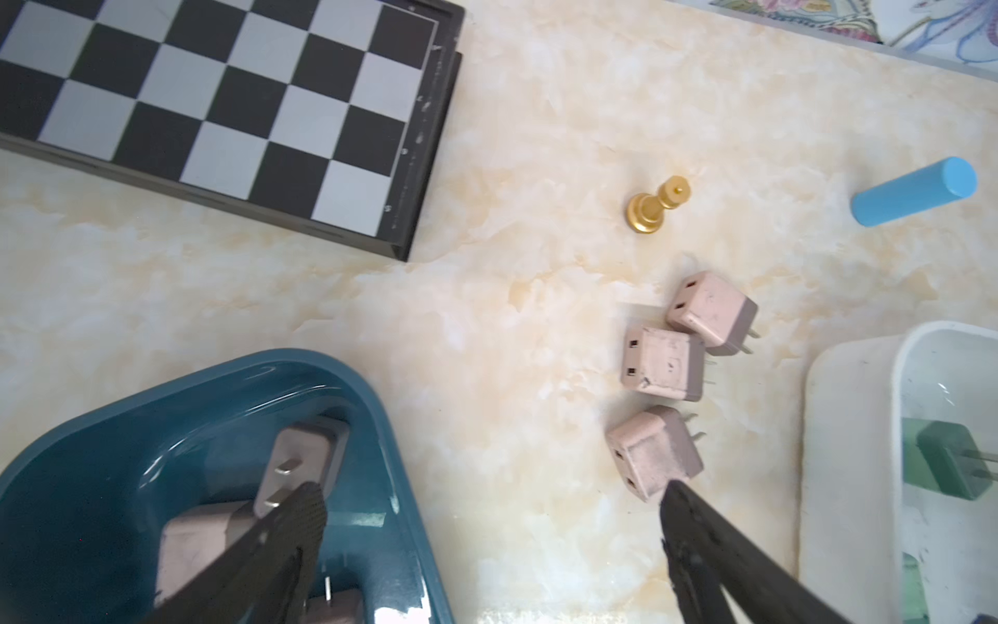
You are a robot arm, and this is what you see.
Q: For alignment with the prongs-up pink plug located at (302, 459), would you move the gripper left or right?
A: Should be left.
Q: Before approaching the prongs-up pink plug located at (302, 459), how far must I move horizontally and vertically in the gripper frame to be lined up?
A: Move 3.7 inches to the left and 2.1 inches down.
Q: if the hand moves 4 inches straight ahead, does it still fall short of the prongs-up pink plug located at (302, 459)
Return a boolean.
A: false
